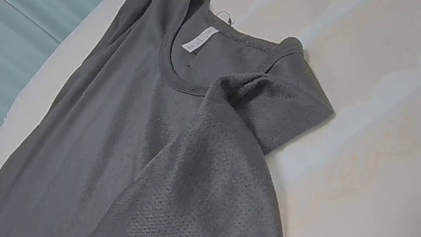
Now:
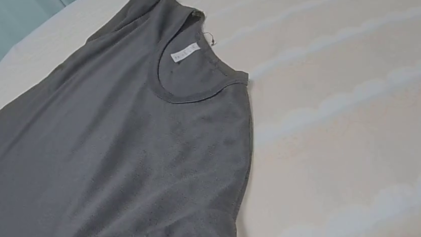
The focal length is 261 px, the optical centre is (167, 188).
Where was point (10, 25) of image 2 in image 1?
[11, 74]
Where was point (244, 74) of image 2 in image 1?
[296, 42]
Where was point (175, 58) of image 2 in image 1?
[189, 48]
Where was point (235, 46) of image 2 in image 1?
[259, 17]
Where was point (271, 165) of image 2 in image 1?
[387, 167]
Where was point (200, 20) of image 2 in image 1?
[205, 2]
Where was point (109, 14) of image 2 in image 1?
[101, 34]
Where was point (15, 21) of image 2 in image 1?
[16, 68]
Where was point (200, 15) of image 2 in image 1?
out of view
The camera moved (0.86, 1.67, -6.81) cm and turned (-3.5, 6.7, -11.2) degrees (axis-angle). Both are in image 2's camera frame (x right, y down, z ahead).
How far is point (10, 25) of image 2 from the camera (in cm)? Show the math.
Match in image 1: (11, 74)
Lens distortion: too large to triangulate
Depth ≈ 148.7 cm
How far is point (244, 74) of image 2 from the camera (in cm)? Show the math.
Match in image 1: (296, 42)
Lens distortion: too large to triangulate
Depth ≈ 20.2 cm
